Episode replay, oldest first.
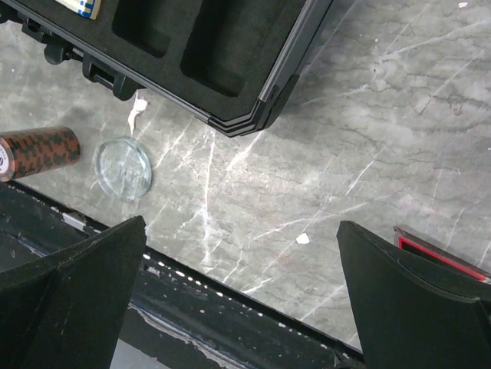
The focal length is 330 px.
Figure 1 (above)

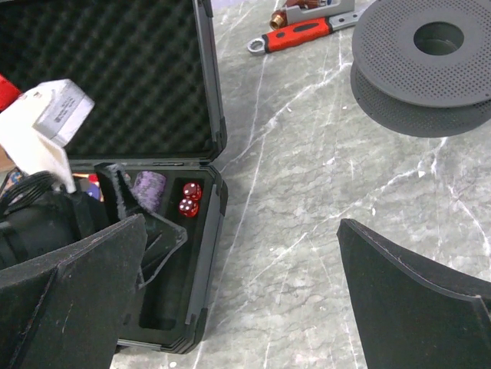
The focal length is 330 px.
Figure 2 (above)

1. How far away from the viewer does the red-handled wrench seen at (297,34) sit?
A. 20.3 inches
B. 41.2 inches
A
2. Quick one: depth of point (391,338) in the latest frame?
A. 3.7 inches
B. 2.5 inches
A
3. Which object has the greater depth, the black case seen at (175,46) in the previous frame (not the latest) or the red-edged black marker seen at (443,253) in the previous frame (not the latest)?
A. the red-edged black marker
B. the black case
A
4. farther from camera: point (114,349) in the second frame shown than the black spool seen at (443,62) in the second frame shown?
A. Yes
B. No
B
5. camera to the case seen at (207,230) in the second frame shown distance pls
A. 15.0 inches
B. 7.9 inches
A
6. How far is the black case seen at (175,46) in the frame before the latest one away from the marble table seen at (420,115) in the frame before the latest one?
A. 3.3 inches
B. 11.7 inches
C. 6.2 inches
C
